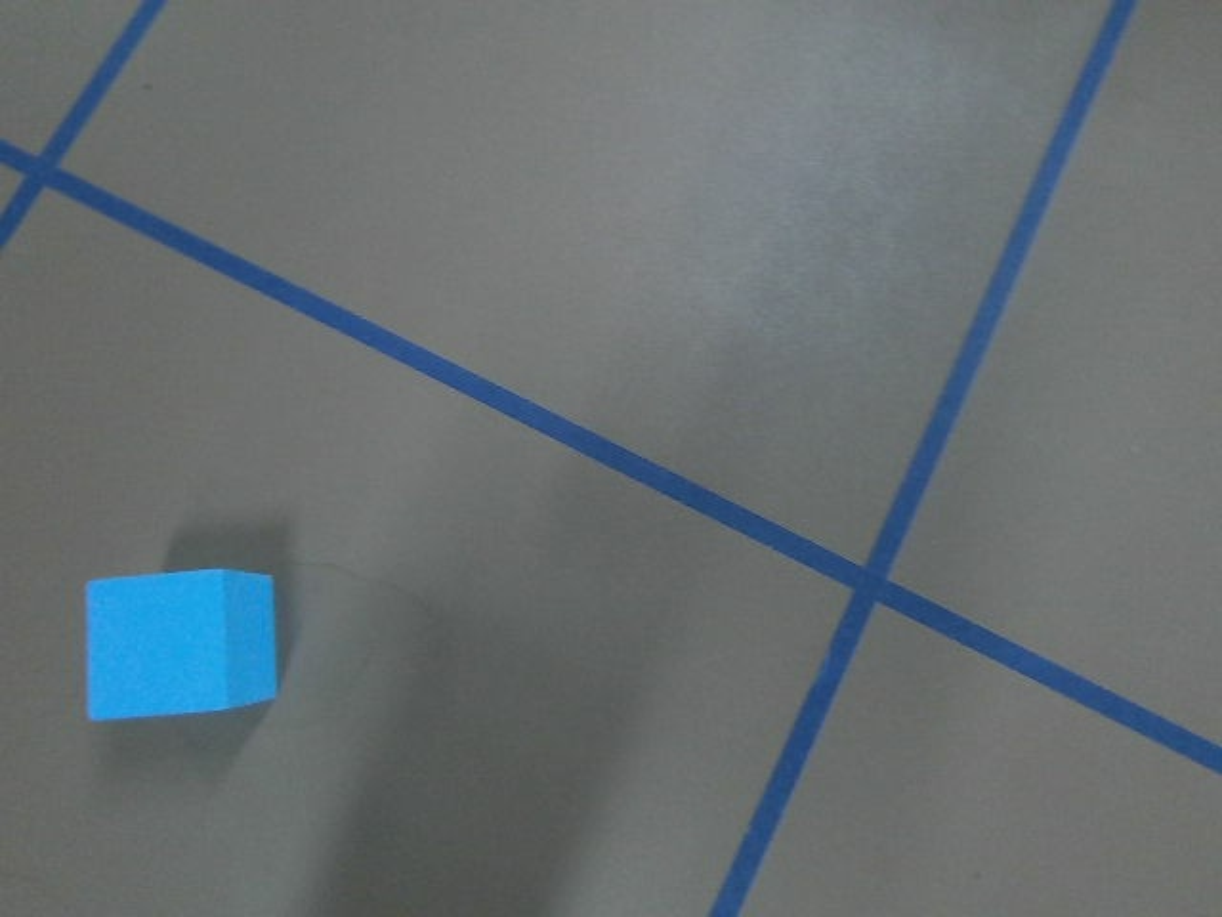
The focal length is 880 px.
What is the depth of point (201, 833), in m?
0.346
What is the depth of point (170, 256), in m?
0.379
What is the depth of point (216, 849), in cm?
34.5
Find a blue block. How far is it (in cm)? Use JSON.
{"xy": [180, 640], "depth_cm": 30.7}
